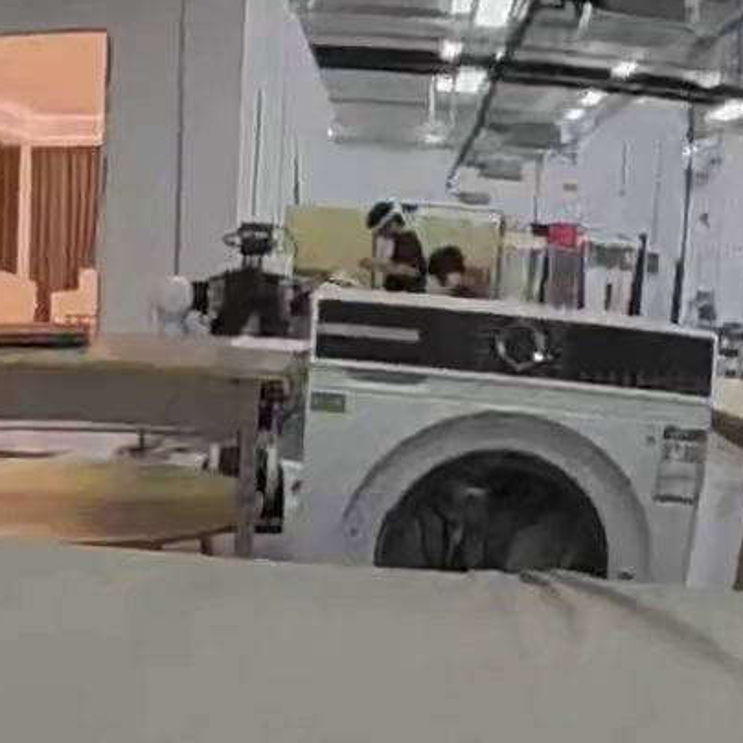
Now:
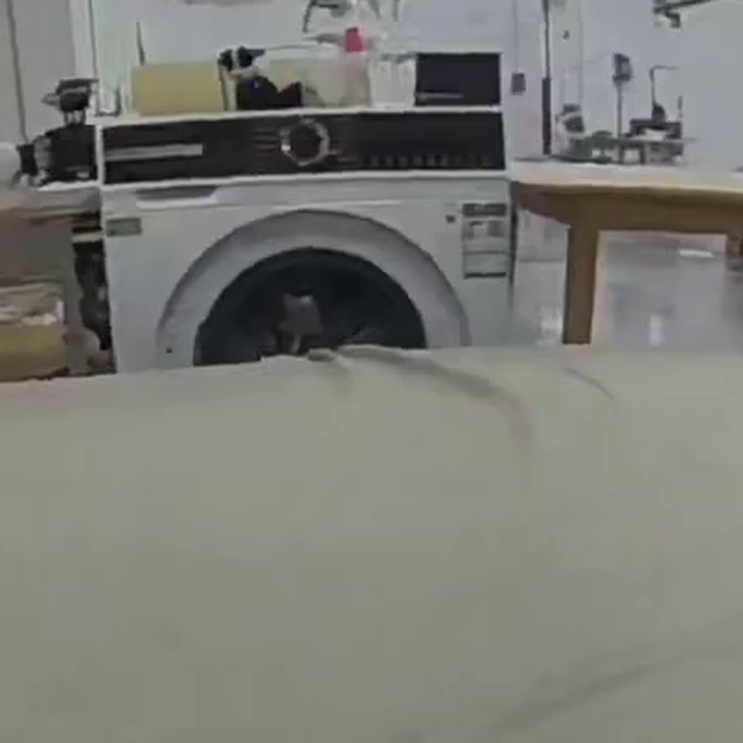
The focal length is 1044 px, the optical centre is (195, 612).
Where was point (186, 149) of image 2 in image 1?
[403, 334]
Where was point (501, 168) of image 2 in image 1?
[705, 395]
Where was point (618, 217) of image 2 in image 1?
out of view
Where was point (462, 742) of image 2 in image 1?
out of view
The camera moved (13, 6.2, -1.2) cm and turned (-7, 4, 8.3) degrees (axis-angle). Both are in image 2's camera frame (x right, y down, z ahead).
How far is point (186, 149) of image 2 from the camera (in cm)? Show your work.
In image 1: (403, 334)
Lens distortion: too large to triangulate
Depth by eye ≈ 136.9 cm
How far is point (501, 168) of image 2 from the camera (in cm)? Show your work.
In image 1: (705, 395)
Lens distortion: too large to triangulate
Depth by eye ≈ 135.4 cm
